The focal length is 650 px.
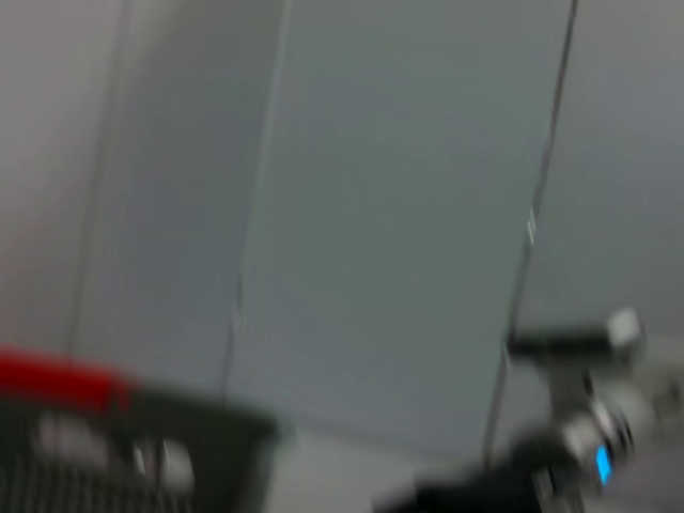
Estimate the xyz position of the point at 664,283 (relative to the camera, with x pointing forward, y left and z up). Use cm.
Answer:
(82.6, -41.3, -2.8)

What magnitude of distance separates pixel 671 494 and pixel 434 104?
1.935 ft

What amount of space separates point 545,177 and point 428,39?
10.15 inches

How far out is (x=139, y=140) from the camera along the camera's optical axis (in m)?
0.667

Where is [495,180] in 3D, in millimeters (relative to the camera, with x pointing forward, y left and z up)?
(898, -220, 112)

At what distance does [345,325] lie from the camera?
3.083 feet

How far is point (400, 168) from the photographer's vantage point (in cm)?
93.3

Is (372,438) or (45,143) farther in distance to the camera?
(372,438)

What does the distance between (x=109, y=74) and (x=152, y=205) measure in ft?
0.470

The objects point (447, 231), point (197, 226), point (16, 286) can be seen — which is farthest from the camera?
point (447, 231)

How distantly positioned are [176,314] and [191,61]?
0.294 metres

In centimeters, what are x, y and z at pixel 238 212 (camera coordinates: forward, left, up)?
(89.2, 13.2, 6.7)

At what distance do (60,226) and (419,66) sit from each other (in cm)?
55.0

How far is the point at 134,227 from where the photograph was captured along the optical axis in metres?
0.688

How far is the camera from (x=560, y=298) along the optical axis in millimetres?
866

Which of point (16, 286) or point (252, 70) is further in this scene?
point (252, 70)

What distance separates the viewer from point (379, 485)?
35.19 inches

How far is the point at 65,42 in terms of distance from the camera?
1.931 feet

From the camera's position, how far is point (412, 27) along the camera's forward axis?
0.934m

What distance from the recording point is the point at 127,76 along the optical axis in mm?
637

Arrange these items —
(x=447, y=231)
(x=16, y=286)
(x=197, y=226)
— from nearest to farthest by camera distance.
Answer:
1. (x=16, y=286)
2. (x=197, y=226)
3. (x=447, y=231)

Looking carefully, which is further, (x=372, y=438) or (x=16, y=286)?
(x=372, y=438)

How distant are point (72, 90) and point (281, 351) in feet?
1.604
